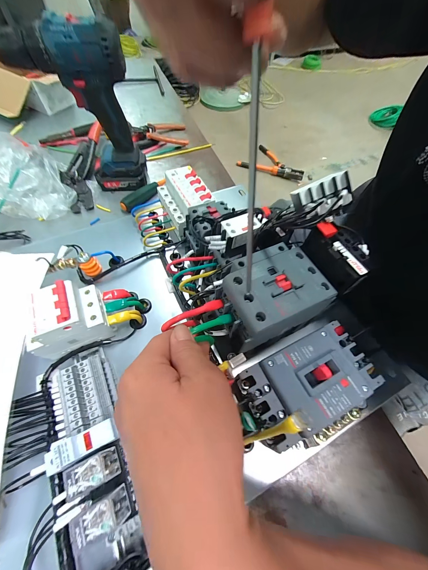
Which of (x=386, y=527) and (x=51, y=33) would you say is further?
(x=51, y=33)

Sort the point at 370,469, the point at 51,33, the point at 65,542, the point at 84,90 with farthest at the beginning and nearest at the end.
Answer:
the point at 84,90 > the point at 51,33 > the point at 370,469 > the point at 65,542

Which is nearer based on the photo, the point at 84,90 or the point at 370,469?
the point at 370,469

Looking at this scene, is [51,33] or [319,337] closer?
[319,337]

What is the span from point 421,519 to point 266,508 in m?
0.158

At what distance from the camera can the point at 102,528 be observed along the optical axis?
0.498 feet

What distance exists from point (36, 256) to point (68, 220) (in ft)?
0.444

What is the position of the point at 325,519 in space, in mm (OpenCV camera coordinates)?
(112, 234, 211)

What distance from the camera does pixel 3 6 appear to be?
1.516m

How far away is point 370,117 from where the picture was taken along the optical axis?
1.944 metres

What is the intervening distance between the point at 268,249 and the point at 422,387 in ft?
1.152

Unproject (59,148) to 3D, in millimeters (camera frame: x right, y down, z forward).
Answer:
(-339, -299, 513)

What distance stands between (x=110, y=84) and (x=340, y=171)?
70.62 inches

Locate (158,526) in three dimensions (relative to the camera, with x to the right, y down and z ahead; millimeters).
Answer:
(-24, 106, 94)

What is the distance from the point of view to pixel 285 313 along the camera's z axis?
0.193 metres

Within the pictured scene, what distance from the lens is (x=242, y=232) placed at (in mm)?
236

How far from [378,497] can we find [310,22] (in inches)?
20.53

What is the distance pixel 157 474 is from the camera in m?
0.103

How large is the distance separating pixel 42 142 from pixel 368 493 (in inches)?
31.52

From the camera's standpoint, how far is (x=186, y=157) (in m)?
0.524

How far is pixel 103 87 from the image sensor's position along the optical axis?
1.086 ft

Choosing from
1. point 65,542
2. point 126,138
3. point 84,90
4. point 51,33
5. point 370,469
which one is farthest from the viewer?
point 126,138

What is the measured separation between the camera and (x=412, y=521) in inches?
8.35
